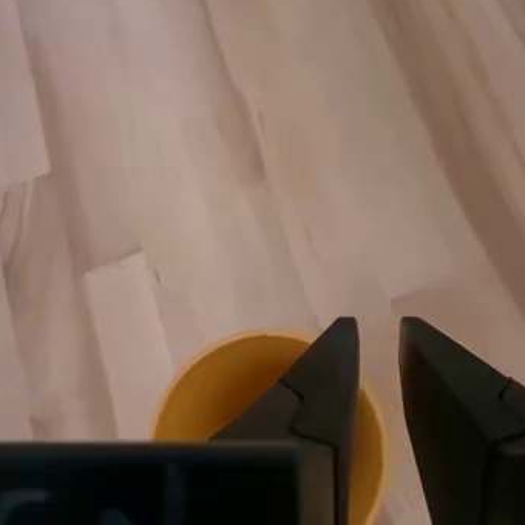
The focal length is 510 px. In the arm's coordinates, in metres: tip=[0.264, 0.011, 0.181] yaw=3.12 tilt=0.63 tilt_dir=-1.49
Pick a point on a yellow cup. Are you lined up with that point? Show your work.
Yellow cup: at (240, 368)
Going straight down, the gripper lands at: (379, 370)
Offset right in the image ≈ -0.060 m
Offset up in the image ≈ -0.002 m
Image right, in the arm's axes = (cos(yaw), sin(yaw)) = (cos(3.12), sin(3.12)) = (-1.000, 0.022)
Image up, in the arm's axes = (-sin(yaw), cos(yaw)) = (-0.022, -1.000)
Move = offset right × image right + offset up × image up = -0.060 × (-1.000, 0.022) + (-0.002) × (-0.022, -1.000) = (0.060, 0.001) m
New position = tip + move = (0.264, 0.011) + (0.060, 0.001) = (0.324, 0.012) m
Length of the move = √(0.060² + 0.001²) = 0.060 m
Lined up (within 0.02 m)? 0.060 ≥ 0.02, so no
